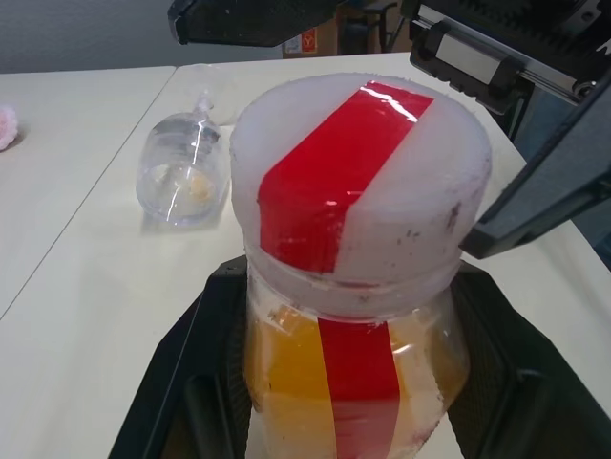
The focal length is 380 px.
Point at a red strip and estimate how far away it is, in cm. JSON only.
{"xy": [359, 365], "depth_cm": 6.1}
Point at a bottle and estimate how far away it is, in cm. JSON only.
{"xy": [361, 169], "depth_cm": 5.7}
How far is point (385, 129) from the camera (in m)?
0.060
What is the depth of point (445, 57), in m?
0.112
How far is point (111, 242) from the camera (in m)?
0.285
